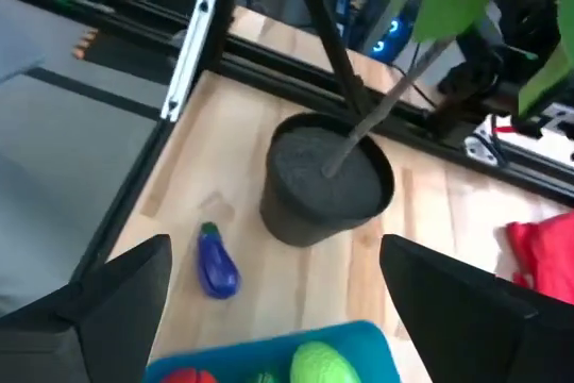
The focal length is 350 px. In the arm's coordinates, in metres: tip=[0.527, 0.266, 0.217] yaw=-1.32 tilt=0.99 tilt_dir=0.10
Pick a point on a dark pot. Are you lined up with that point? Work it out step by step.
Dark pot: pixel (330, 192)
Where the gripper would land, going straight down: (215, 346)
Offset right in the picture: about 0.090 m
Offset up in the picture: about 0.127 m
Picture right, in the arm's axes = (cos(yaw), sin(yaw)) = (cos(-1.32), sin(-1.32)) = (0.248, -0.969)
Picture up, in the arm's axes = (-sin(yaw), cos(yaw)) = (0.969, 0.248)
Move = offset right * picture right + offset up * picture up = 0.090 * (0.248, -0.969) + 0.127 * (0.969, 0.248) = (0.145, -0.056) m
Target = tip + move = (0.527, 0.266) + (0.145, -0.056) = (0.672, 0.210) m
Distance to move = sqrt(0.145^2 + (-0.056)^2) = 0.155 m
Lined up (within 0.02 m)? 0.155 >= 0.02, so no
